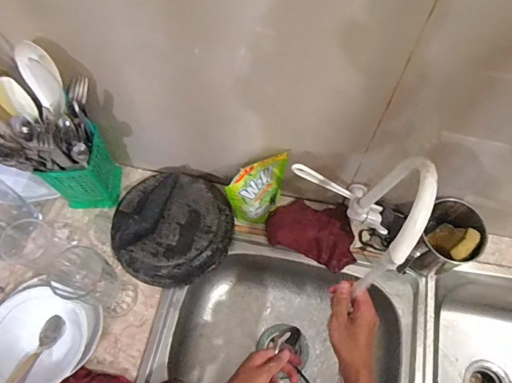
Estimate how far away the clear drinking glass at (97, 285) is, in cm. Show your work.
Edges: (51, 263), (137, 298)
Actual span ~ 15.4 cm
Apparent span = sqrt((137 - 51)**2 + (298 - 263)**2) = 93 px
Focal length ~ 390 px
Depth = focal length * actual span / apparent span = 390 * 15.4 / 93 = 64.6 cm
